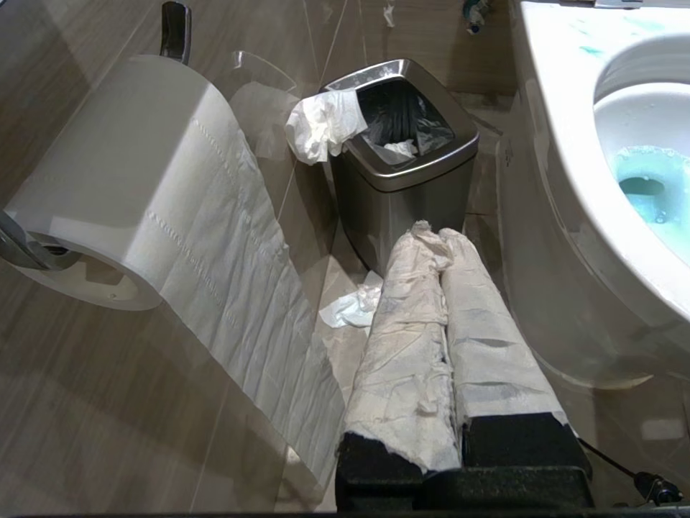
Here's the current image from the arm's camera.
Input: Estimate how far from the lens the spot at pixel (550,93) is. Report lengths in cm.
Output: 50.7 centimeters.
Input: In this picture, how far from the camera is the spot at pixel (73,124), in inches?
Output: 9.1 inches.
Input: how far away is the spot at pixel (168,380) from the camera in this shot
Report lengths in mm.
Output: 425 millimeters.
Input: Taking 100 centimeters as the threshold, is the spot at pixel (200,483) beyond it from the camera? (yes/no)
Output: No.
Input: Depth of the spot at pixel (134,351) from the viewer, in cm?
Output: 37.8 centimeters.
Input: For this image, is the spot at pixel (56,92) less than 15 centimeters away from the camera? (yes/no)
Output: No.
